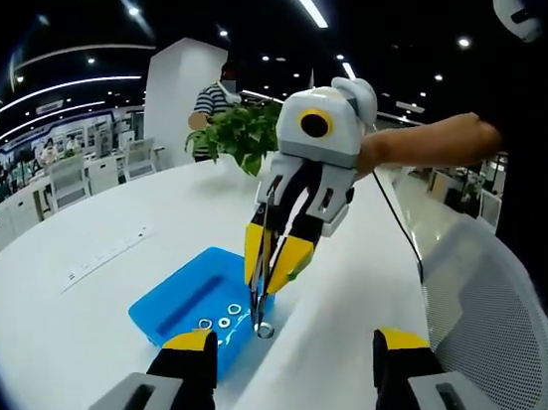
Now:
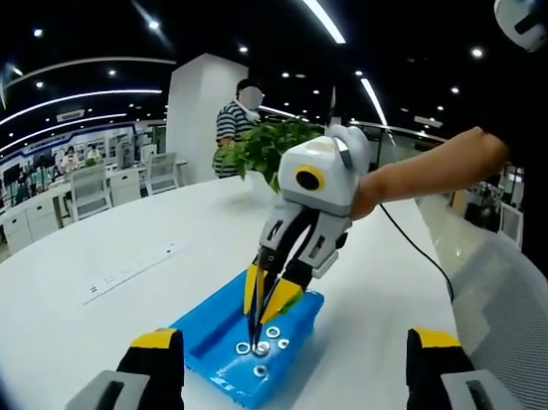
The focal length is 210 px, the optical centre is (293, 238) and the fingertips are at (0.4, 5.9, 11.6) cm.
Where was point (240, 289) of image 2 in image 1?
[203, 266]
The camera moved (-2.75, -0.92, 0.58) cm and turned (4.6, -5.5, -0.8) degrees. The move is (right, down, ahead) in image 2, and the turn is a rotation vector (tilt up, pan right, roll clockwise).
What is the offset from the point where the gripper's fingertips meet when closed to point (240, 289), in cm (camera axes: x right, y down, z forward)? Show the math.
In image 1: (203, 266)
Lens distortion: too large to triangulate
Depth by eye: about 28.6 cm
Right of the camera: about -7.6 cm
Down from the camera: about 7.3 cm
From the fingertips = (right, down, depth) - fingertips = (-7.6, 7.3, 28.6) - (0.4, 5.9, 11.6) = (-8.0, 1.4, 17.0) cm
Between the fingers? no
